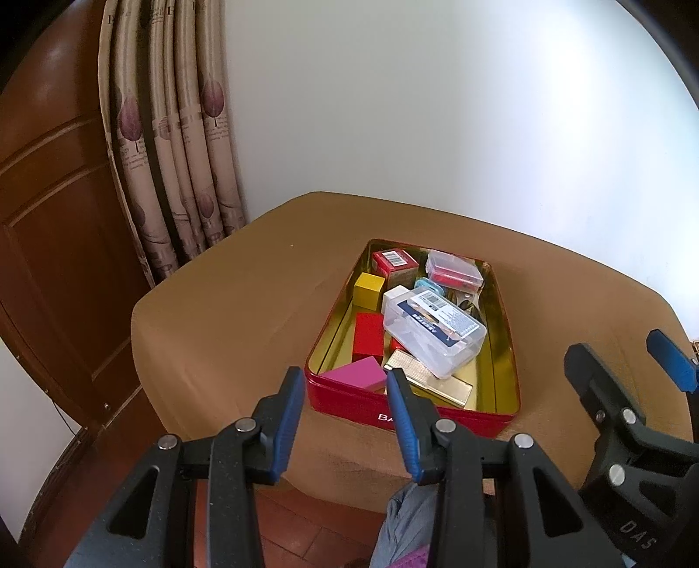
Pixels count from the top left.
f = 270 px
| nearer to lens (the point at <241, 502> / the point at <291, 103>) | the point at <241, 502> |
| nearer to lens (the point at <340, 302> / the point at <479, 154>) | the point at <340, 302> |
| nearer to lens (the point at <391, 211> / the point at <185, 268>) | the point at <185, 268> |
| distance between the point at <241, 502> and the point at <513, 166> | 26.7 inches |
| the point at <513, 166> camera depth | 18.3 inches |
